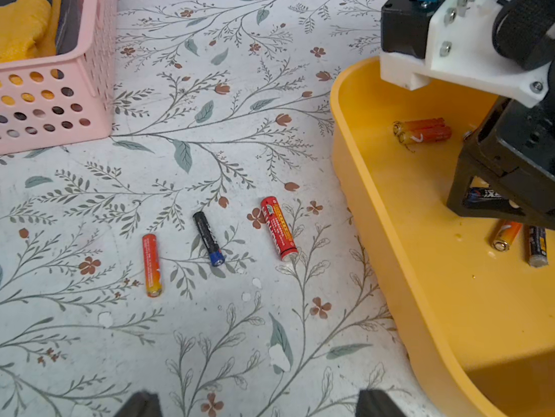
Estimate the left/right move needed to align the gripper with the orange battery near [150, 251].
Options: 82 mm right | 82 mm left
82 mm left
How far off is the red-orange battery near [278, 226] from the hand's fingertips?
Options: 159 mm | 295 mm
159 mm
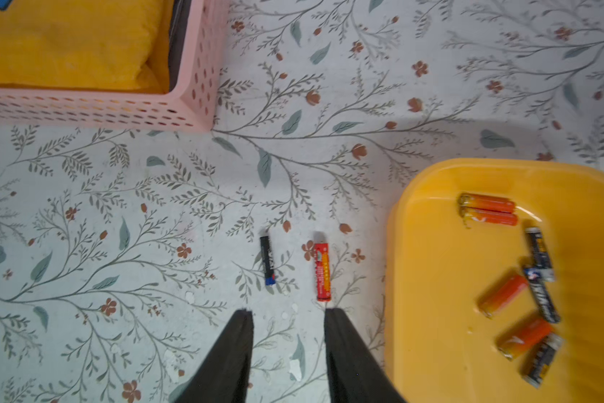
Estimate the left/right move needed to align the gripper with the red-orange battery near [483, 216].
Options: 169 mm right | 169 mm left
169 mm right
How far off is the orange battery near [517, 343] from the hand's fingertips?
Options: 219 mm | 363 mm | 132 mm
219 mm
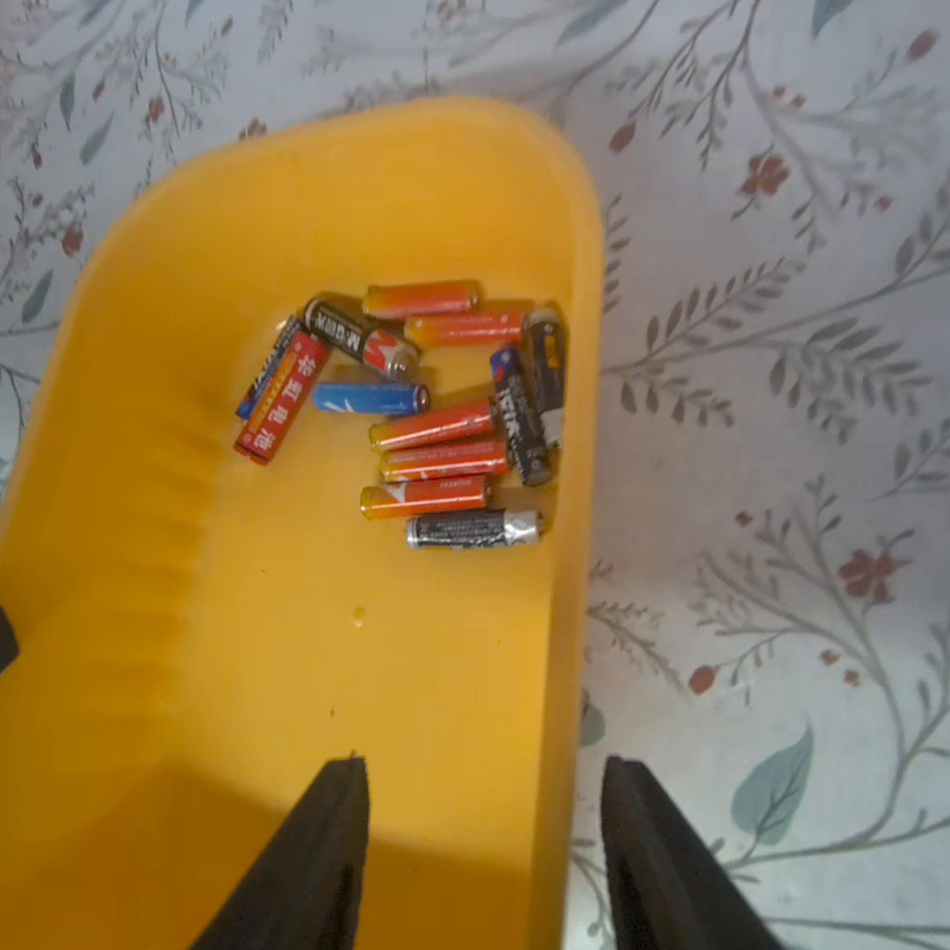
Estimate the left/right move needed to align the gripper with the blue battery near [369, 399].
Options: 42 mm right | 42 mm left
42 mm left
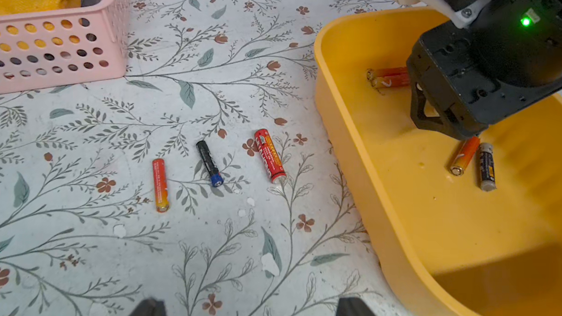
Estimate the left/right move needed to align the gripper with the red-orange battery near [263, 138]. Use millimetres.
3 mm right.
